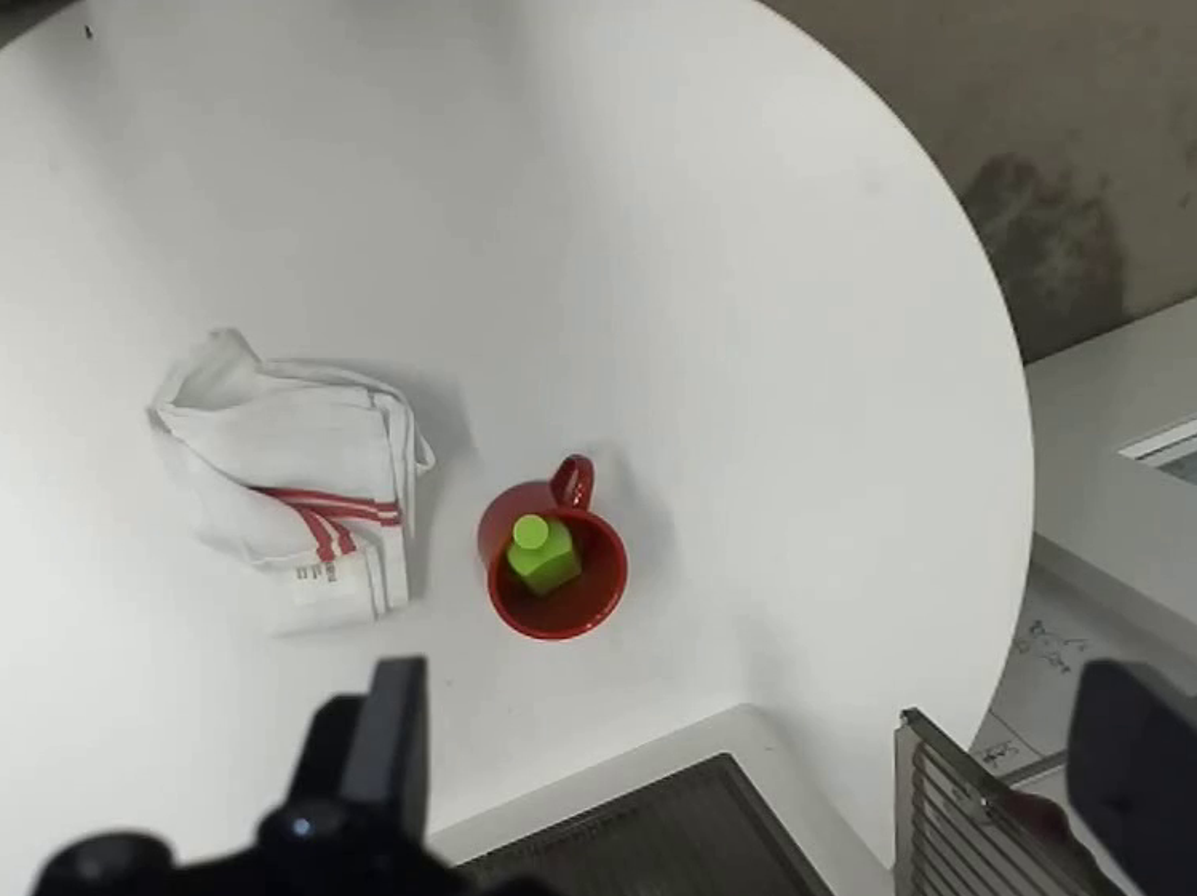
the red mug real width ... 9.2 cm
